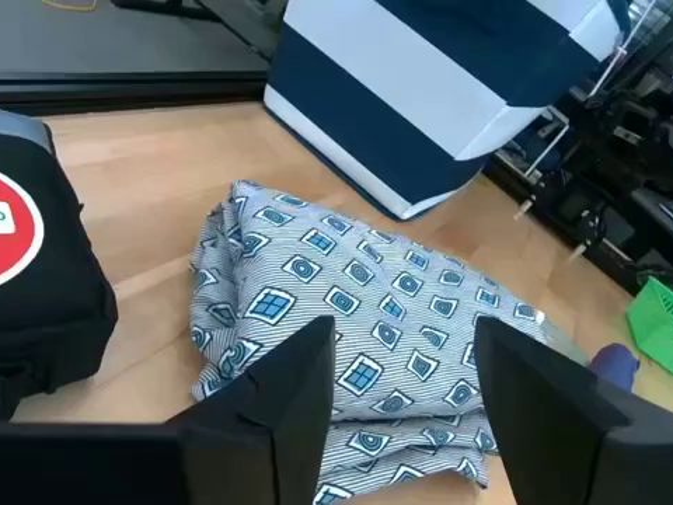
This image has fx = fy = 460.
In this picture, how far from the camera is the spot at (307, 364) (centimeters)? approximately 7.8 cm
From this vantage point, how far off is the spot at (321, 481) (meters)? approximately 0.185 m
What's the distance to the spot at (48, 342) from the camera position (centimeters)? approximately 13.7 cm
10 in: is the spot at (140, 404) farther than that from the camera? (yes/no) no
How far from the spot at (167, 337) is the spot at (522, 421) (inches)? approximately 7.3 in
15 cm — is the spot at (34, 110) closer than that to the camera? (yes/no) no
